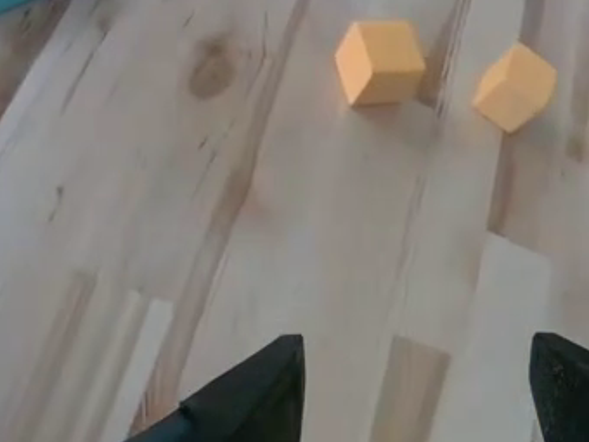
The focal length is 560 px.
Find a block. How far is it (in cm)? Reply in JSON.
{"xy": [380, 59], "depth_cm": 26.1}
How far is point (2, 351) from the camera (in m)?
0.197
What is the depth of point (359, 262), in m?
0.262
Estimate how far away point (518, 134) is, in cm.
32.4
